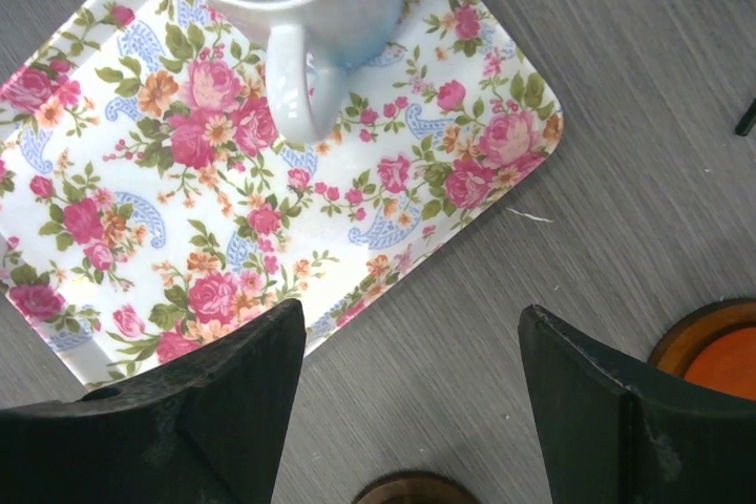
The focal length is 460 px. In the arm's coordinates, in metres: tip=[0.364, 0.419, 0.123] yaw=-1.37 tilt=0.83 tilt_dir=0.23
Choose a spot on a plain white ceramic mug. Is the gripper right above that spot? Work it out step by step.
Plain white ceramic mug: pixel (337, 30)
Spot straight below the gripper: (419, 281)
Gap right in the image ≈ -0.032 m
Gap up in the image ≈ 0.111 m
Image right, in the arm's axes = (cos(yaw), sin(yaw)) = (cos(-1.37), sin(-1.37)) = (0.199, -0.980)
Image up, in the arm's axes = (-sin(yaw), cos(yaw)) = (0.980, 0.199)
Move = gap right * image right + gap up * image up = -0.032 * (0.199, -0.980) + 0.111 * (0.980, 0.199) = (0.102, 0.053) m
Goal = tip + move = (0.364, 0.419) + (0.102, 0.053) = (0.466, 0.472) m
Length of the move = sqrt(0.102^2 + 0.053^2) = 0.115 m
Lined up (within 0.02 m)? 0.115 >= 0.02, so no
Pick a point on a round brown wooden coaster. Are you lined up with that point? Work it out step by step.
Round brown wooden coaster: pixel (723, 317)
Spot straight below the gripper: (419, 281)
Gap right in the image ≈ 0.159 m
Gap up in the image ≈ -0.017 m
Image right, in the arm's axes = (cos(yaw), sin(yaw)) = (cos(-1.37), sin(-1.37)) = (0.199, -0.980)
Image up, in the arm's axes = (-sin(yaw), cos(yaw)) = (0.980, 0.199)
Move = gap right * image right + gap up * image up = 0.159 * (0.199, -0.980) + (-0.017) * (0.980, 0.199) = (0.015, -0.159) m
Goal = tip + move = (0.364, 0.419) + (0.015, -0.159) = (0.379, 0.260) m
Length of the move = sqrt(0.015^2 + (-0.159)^2) = 0.160 m
Lined up (within 0.02 m)? 0.160 >= 0.02, so no
